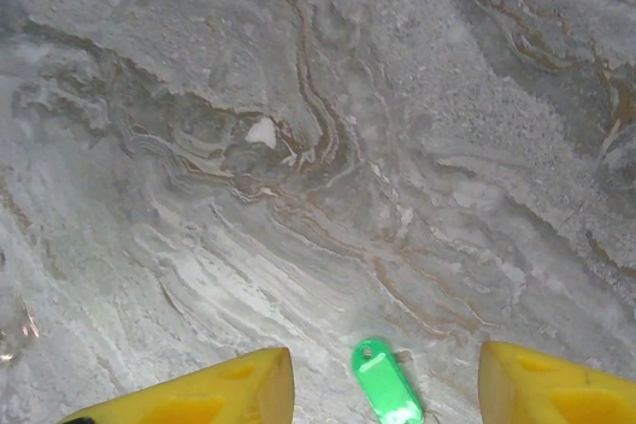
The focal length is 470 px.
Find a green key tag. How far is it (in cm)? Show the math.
Position in the image: (386, 387)
Opposite edges: (369, 400), (406, 380)
Apparent span = √((406 − 369)² + (400 − 380)²) = 42 px
Actual span ≈ 2.1 cm
Distance = focal length × actual span / apparent span = 470 × 2.1 / 42 = 23.5 cm
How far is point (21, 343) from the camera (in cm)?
30.0
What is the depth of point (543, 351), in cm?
21.4
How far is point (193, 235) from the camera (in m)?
0.282
